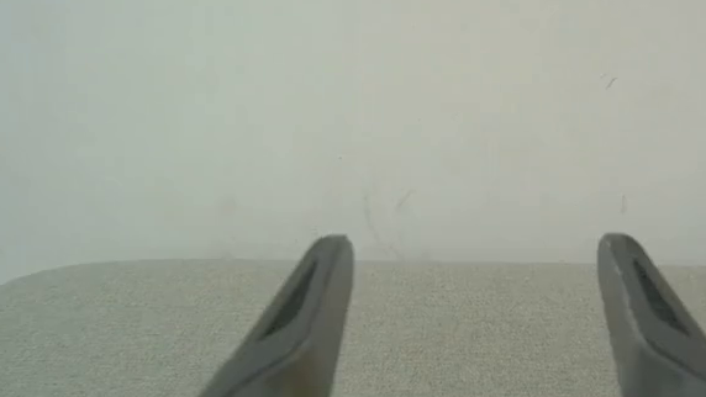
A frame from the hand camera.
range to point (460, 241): 25.1 inches
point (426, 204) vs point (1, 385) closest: Point (1, 385)
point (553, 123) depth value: 22.1 inches
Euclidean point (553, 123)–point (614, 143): 2.5 inches
